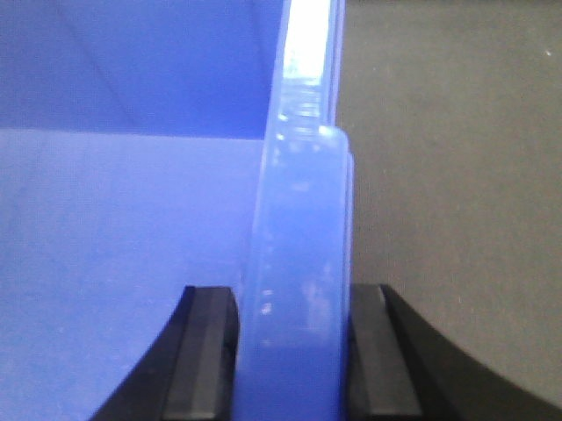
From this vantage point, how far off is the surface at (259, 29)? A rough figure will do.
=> 23cm
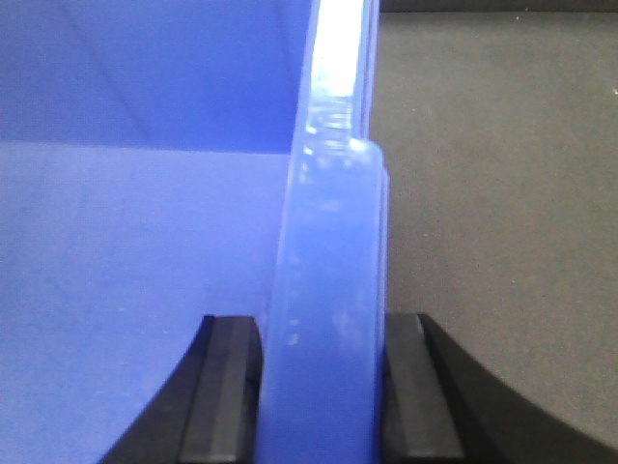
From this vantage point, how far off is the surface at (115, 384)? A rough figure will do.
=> 26cm
